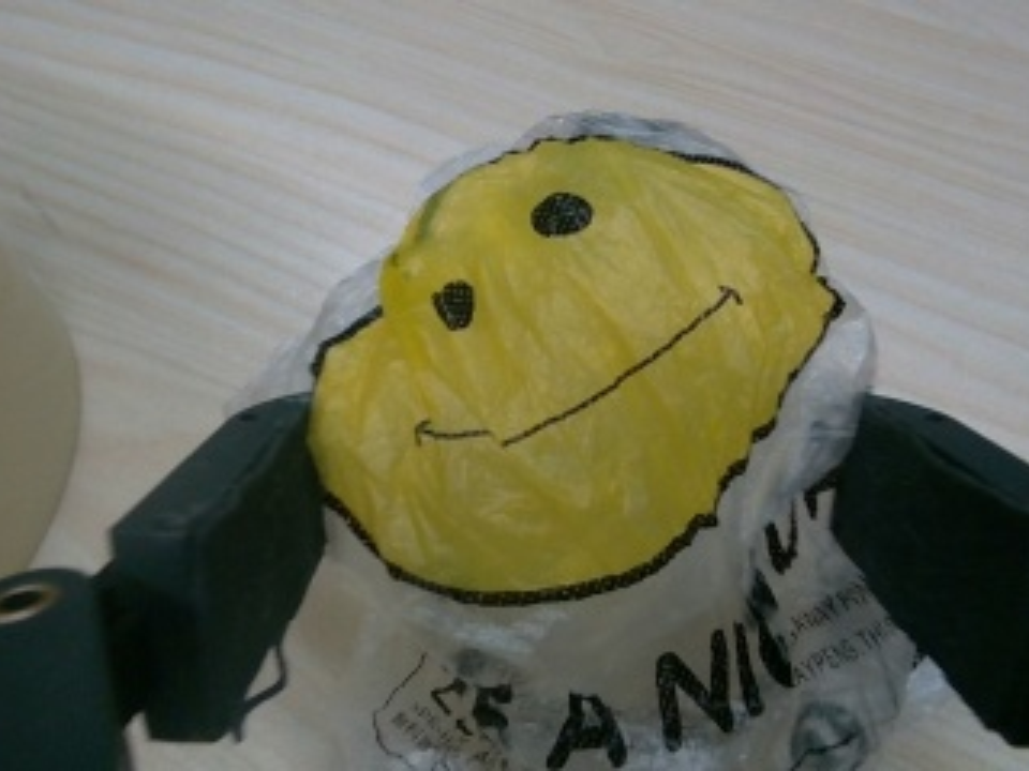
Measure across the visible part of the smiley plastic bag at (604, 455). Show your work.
Actual span ≈ 6.7 cm
Edges: (327, 495), (853, 421)
Apparent span = √((853 − 327)² + (495 − 421)²) = 531 px
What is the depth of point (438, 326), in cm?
8.2
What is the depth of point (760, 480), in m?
0.087
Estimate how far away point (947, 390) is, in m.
0.157
